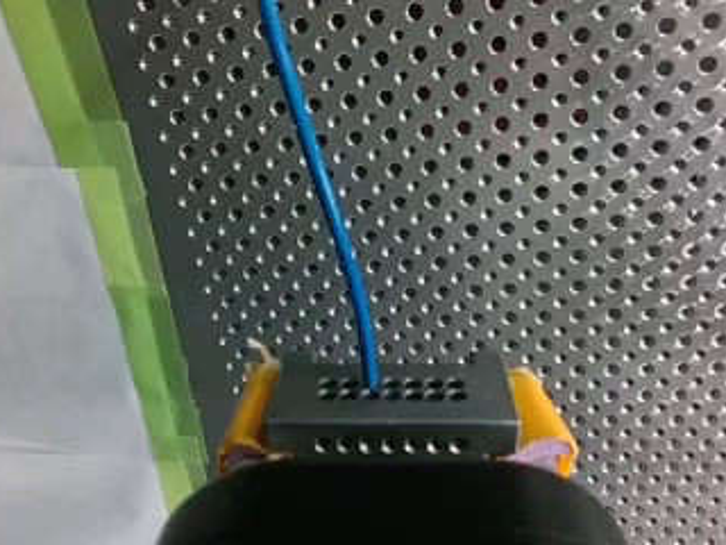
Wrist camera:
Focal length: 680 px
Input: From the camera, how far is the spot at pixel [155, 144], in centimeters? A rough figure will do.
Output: The depth is 40 cm.
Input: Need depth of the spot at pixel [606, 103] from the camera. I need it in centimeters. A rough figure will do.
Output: 35 cm, roughly.
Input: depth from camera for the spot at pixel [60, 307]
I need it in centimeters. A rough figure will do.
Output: 48 cm or so.
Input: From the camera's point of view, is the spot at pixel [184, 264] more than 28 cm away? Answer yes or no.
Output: yes
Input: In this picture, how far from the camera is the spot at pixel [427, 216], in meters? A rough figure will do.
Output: I'd say 0.40 m.
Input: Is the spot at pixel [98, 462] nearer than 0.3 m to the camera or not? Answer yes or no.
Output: no
